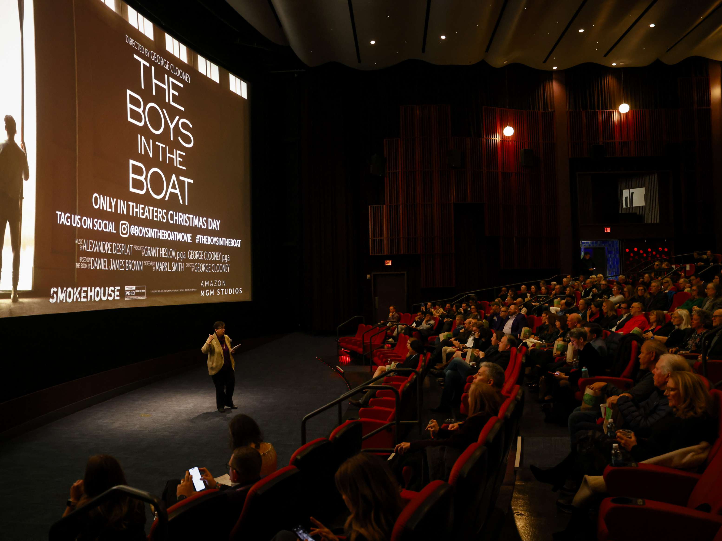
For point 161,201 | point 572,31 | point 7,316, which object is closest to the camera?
point 7,316

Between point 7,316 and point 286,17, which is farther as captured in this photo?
point 286,17

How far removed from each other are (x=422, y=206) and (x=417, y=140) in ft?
6.46

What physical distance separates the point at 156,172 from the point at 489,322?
6361 mm

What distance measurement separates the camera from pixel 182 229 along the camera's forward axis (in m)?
8.77

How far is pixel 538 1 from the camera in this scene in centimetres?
1210

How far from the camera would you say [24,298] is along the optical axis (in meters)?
5.70

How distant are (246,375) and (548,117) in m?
11.8

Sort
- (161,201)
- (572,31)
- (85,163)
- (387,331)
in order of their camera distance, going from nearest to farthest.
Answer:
(85,163) → (161,201) → (387,331) → (572,31)

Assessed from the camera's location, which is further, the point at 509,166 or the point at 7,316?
the point at 509,166

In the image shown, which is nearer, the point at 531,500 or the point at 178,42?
the point at 531,500

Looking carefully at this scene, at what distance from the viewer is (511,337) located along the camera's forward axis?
6.27m

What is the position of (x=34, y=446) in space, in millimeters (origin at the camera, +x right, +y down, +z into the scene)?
(-3311, 1787, 5276)

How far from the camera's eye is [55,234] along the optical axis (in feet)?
19.9

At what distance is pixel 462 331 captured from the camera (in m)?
8.41

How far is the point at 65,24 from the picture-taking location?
633cm

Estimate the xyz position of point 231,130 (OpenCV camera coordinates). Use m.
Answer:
(-2.73, -2.96, 10.99)

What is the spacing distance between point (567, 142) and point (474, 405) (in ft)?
46.5

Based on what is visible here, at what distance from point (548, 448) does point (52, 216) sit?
19.0 feet

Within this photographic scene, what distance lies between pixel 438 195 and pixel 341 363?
6.87 m

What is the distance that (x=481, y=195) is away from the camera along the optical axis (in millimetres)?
15172

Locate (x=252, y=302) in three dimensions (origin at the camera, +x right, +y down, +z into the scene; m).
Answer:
(-2.57, 0.75, 12.27)

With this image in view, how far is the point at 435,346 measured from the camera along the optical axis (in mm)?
8778
